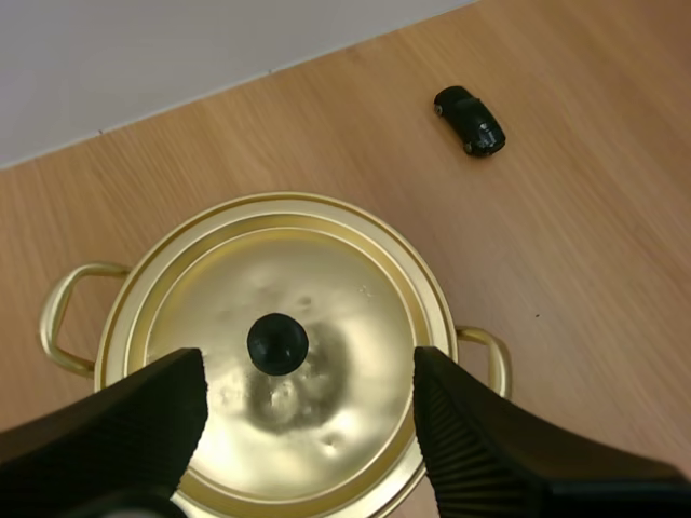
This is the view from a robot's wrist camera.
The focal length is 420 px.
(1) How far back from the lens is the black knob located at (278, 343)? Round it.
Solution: Approx. 18 centimetres
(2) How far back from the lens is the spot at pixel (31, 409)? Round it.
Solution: Approx. 25 centimetres
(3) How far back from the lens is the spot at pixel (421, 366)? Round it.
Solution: Approx. 12 centimetres
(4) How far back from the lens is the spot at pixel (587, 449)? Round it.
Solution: Approx. 6 centimetres
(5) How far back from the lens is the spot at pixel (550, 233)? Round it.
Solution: Approx. 31 centimetres
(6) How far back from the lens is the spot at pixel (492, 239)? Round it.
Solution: Approx. 31 centimetres
